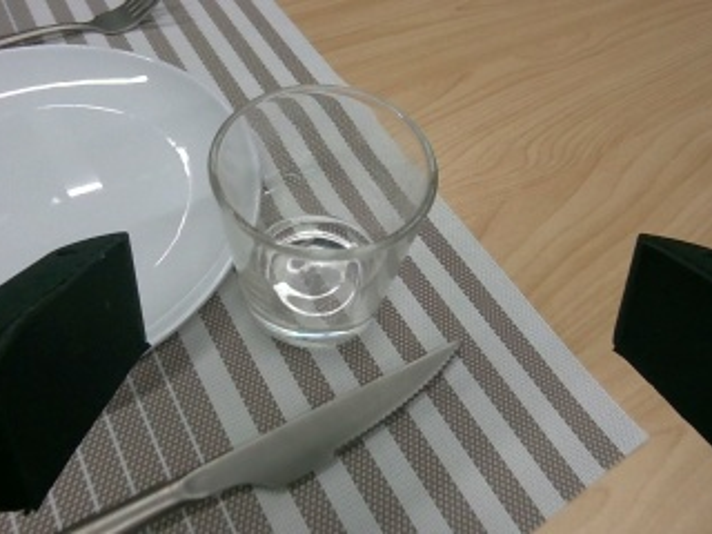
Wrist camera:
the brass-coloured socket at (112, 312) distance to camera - not in the image
